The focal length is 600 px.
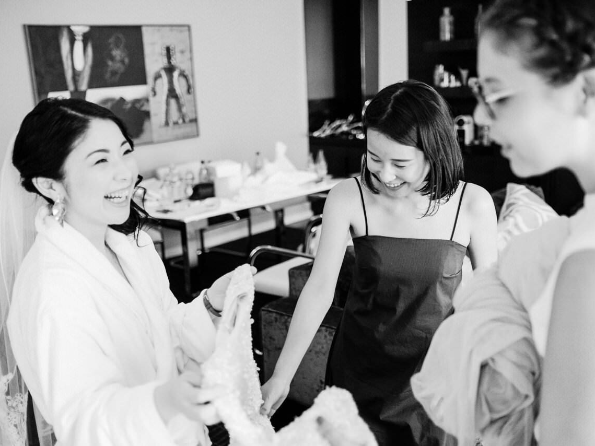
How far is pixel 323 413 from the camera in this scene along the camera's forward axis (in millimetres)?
909

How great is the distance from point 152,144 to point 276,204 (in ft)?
4.55

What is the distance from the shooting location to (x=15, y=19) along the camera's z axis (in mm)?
5063

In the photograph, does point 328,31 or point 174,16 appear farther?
point 328,31

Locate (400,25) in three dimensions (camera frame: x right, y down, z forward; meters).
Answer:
(1.18, -2.28, 6.87)

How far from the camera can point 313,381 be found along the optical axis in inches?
118

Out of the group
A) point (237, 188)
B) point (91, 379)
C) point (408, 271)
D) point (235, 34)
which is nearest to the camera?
point (91, 379)

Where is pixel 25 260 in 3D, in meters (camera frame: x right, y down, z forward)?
(-0.65, 0.09, 1.44)

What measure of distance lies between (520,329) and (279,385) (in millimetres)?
796

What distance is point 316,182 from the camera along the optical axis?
19.2ft

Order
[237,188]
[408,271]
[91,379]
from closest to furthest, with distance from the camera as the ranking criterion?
[91,379] → [408,271] → [237,188]

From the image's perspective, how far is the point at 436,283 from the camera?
178 centimetres

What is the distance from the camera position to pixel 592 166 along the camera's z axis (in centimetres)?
74

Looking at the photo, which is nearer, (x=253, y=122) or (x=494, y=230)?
(x=494, y=230)

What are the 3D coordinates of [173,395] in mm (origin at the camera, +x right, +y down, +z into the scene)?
(-218, 303, 1056)

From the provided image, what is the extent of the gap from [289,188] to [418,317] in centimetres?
386

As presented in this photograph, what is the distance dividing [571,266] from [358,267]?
3.95 ft

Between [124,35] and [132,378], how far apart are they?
16.5 feet

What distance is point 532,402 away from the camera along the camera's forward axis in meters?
0.87

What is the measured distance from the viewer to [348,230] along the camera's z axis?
1.86m

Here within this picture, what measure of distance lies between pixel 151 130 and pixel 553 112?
570 centimetres

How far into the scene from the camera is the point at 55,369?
1225mm

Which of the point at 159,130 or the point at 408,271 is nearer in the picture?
the point at 408,271
